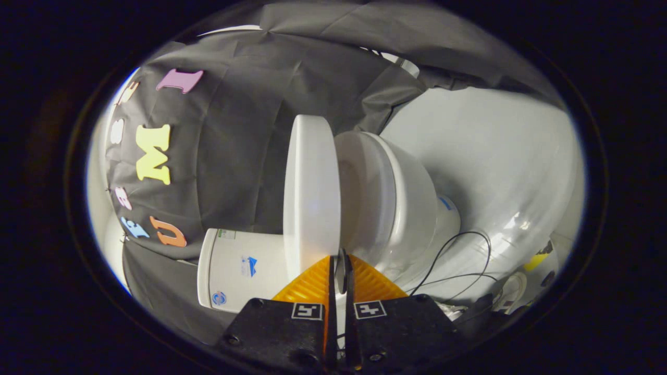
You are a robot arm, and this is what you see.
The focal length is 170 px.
Point [368, 277] has a depth from the camera of 10 centimeters.
The tank seen at [234, 268] has a depth from the camera of 38 centimeters.
Point [278, 240] has a depth from the camera of 56 centimeters.
Point [255, 289] has a depth from the camera of 35 centimeters.
Point [316, 259] has a depth from the camera of 13 centimeters.
Point [260, 246] has a depth from the camera of 51 centimeters.
